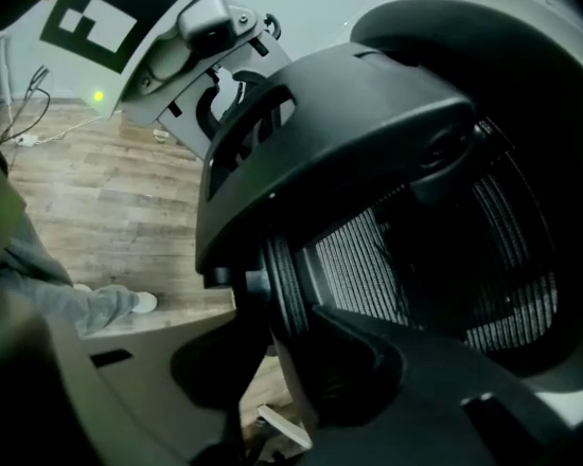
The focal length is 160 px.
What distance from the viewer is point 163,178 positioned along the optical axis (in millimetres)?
954

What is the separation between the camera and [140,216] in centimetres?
77.4

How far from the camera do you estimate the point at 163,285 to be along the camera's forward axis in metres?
0.746

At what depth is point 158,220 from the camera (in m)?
0.846

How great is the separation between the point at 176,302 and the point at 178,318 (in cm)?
9.2

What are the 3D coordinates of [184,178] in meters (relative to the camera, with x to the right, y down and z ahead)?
(-0.837, -0.427, 1.073)

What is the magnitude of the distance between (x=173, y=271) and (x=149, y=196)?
54.5 cm

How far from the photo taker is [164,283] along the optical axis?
75.5cm

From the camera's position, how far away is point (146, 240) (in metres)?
0.760

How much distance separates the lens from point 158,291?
0.715 meters

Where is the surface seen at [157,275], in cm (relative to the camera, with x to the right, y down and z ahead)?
(-76.9, 25.4, 74.1)

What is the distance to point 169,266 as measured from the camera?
0.805 metres

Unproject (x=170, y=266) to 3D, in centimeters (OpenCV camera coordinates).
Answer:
(-72.7, 20.6, 81.1)

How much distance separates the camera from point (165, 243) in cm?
83.8
